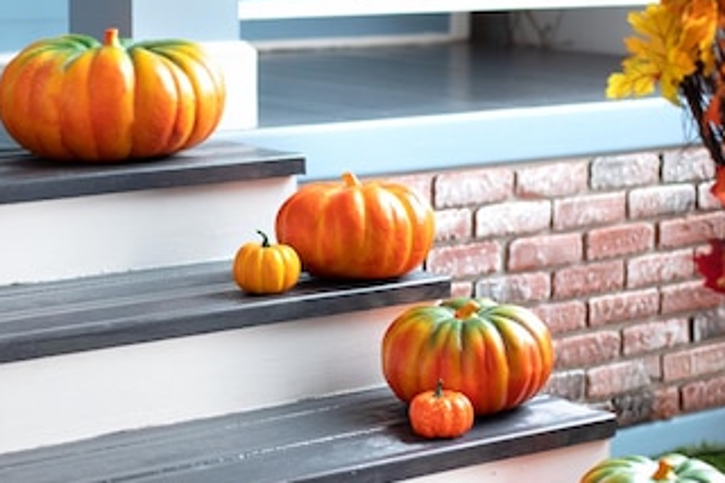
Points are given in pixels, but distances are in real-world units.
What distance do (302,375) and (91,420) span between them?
0.42 metres

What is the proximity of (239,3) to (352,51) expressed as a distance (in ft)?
7.52

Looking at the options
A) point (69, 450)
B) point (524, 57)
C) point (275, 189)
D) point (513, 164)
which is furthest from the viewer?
point (524, 57)

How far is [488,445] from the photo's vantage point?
3.21m

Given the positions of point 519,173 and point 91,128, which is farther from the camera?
point 519,173

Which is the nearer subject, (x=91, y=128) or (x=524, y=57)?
(x=91, y=128)

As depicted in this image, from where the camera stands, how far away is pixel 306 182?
4.09 m

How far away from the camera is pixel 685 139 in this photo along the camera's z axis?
15.8ft

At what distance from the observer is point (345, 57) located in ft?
20.2

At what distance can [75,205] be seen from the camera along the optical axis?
348 cm

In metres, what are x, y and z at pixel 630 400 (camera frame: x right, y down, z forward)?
(0.66, 0.39, 4.82)

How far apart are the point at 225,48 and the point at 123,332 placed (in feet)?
3.53

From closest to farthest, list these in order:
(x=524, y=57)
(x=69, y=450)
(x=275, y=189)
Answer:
(x=69, y=450), (x=275, y=189), (x=524, y=57)

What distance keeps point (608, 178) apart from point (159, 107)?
1.48 metres

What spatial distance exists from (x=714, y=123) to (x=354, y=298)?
98 cm

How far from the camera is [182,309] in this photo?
3.28 m

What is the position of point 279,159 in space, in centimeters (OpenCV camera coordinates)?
(-16, -16, 374)

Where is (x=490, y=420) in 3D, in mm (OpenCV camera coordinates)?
(217, 303, 3330)

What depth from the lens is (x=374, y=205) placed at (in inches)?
139

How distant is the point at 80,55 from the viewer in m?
3.58

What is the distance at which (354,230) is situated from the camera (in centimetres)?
350

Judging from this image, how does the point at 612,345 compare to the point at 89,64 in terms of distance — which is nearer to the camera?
the point at 89,64

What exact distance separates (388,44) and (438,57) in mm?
564
